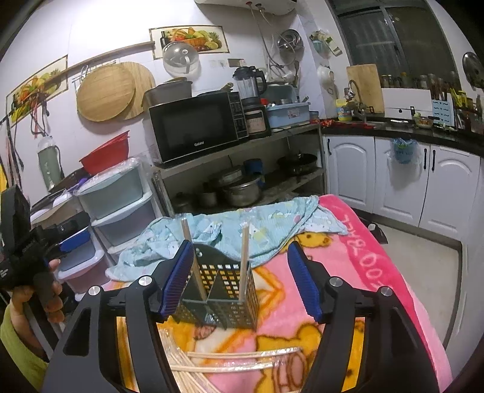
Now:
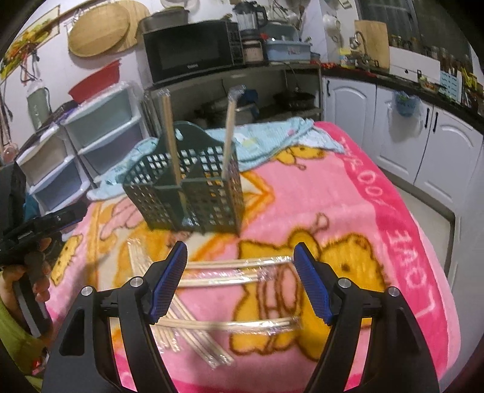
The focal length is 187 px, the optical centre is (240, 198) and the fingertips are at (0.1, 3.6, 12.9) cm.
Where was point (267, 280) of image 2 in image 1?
[280, 365]
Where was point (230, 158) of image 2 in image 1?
[247, 279]
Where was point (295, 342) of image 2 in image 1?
out of view
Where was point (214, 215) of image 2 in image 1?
[233, 315]
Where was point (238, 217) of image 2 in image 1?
[254, 316]
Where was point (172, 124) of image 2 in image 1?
[192, 244]
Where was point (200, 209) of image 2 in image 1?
[221, 313]
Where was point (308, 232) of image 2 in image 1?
[313, 325]
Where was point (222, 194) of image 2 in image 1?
[241, 308]
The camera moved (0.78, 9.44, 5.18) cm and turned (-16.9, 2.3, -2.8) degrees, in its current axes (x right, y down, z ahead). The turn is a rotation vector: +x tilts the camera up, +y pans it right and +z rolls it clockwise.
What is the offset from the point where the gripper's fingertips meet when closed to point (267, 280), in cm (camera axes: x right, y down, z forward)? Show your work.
Match in image 1: (280, 365)
Lens distortion: too large to triangulate
Depth ≈ 21.8 cm
Right of the camera ≈ 3.5 cm
Down from the camera ≈ 10.3 cm
From the fingertips = (right, down, depth) - fingertips = (3.5, 10.3, 21.8) - (0.1, 3.6, 12.9) = (3.4, 6.7, 8.9) cm
Between the fingers? no
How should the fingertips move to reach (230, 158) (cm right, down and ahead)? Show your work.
Match in image 1: (247, 279)
Lens distortion: too large to triangulate
Depth ≈ 23.5 cm
Right of the camera ≈ -1.2 cm
Down from the camera ≈ -5.2 cm
From the fingertips = (right, down, depth) - fingertips = (-1.2, -5.2, 23.5) - (0.1, 3.6, 12.9) = (-1.3, -8.8, 10.6) cm
Between the fingers? no
